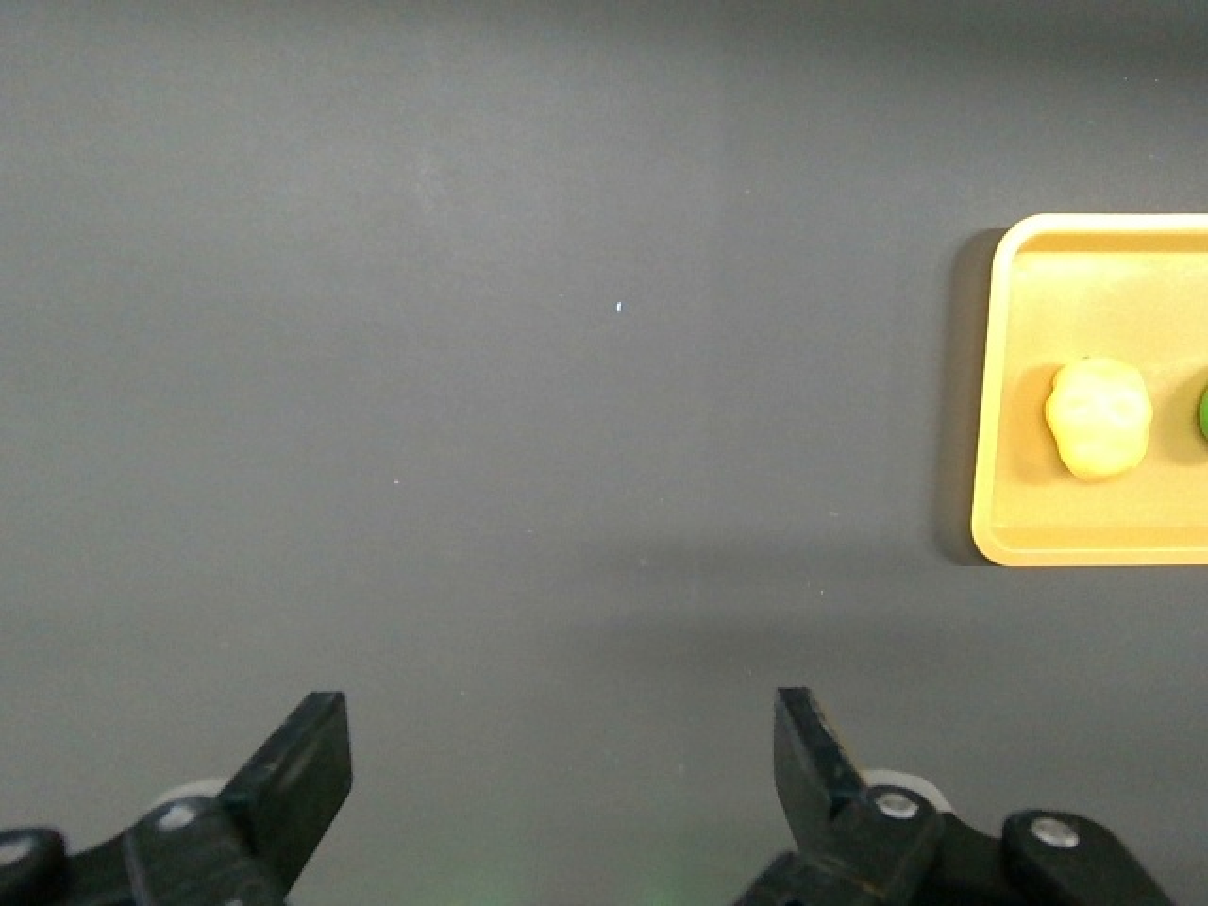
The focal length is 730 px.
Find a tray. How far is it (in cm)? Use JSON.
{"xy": [1084, 284], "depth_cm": 55.5}
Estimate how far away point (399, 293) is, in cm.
55.0
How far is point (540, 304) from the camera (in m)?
0.554
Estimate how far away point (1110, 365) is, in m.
0.528
